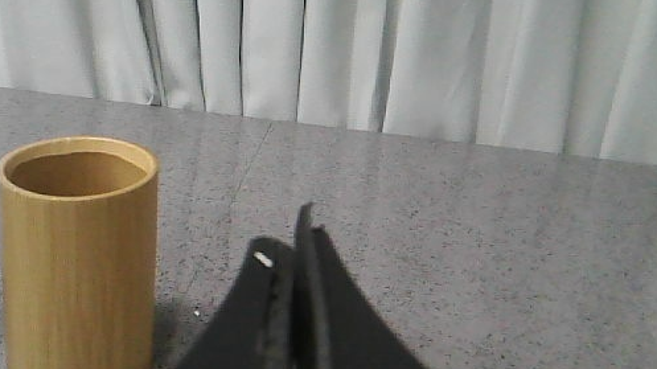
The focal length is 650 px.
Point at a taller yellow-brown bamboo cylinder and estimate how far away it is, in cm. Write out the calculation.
Position in the image: (95, 201)
Endpoints: (3, 276), (154, 276)
Apparent size = 154 - 3 = 151 px
Actual size ≈ 7.6 cm
Depth = focal length × actual size / apparent size = 650 × 7.6 / 151 = 32.7 cm
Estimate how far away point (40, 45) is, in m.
0.846
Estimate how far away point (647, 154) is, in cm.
77.1
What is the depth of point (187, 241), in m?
0.531
